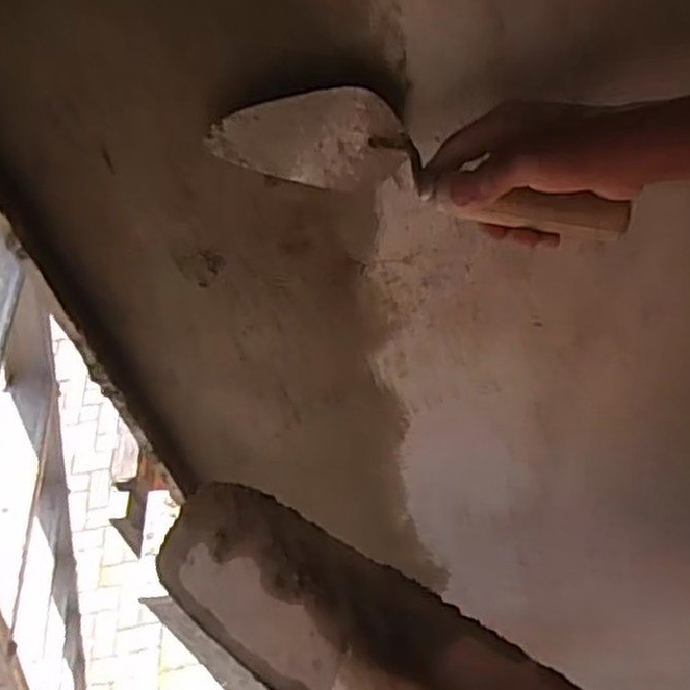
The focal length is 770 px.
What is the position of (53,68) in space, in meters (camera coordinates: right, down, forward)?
(-0.190, -0.181, 0.505)

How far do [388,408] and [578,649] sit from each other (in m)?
1.049

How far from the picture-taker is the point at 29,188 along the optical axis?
0.563 m

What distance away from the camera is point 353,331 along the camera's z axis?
725 millimetres

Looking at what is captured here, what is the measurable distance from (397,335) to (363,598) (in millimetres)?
302

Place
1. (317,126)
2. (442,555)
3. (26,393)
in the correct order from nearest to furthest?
(317,126) < (442,555) < (26,393)

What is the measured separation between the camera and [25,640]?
66.55 inches

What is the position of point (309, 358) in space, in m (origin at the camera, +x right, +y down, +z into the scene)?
(-0.035, 0.013, 0.758)

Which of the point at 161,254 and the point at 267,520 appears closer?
the point at 267,520

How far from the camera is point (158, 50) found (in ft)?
1.660

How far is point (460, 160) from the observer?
49.2cm

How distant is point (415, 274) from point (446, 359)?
0.415ft

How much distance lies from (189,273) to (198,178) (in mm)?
99

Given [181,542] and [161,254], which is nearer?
[181,542]

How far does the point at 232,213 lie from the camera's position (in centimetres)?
60.9

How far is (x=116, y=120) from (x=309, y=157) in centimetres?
13.9

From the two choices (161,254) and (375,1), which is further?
(161,254)

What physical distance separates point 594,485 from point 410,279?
18.18 inches

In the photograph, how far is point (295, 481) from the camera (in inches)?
37.34

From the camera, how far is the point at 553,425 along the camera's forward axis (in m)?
0.859

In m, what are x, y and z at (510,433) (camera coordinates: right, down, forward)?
(0.189, 0.101, 0.871)

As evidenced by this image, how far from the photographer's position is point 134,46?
1.649ft

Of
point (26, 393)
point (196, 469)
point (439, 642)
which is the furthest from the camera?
point (26, 393)
